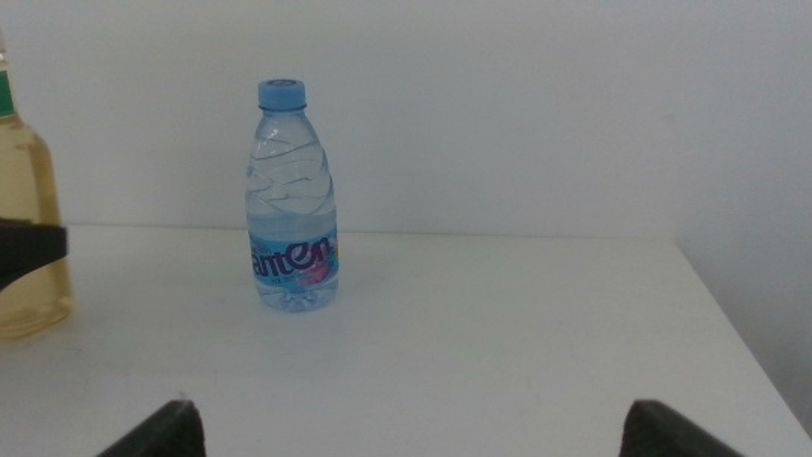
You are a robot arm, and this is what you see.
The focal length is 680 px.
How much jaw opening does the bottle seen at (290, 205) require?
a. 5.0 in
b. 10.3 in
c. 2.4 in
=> c
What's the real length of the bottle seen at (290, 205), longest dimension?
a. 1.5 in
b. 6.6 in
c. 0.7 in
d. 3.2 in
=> b
